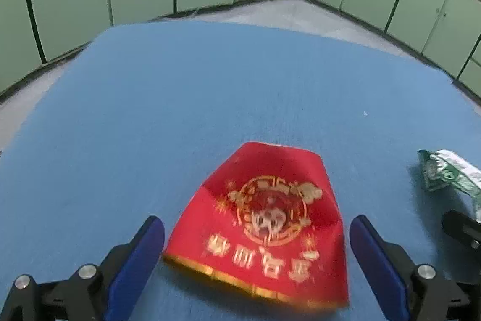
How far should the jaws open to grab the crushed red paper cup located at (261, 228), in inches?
Somewhere near 3.0in.
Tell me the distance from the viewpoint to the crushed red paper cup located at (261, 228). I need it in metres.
It's about 0.112m away.
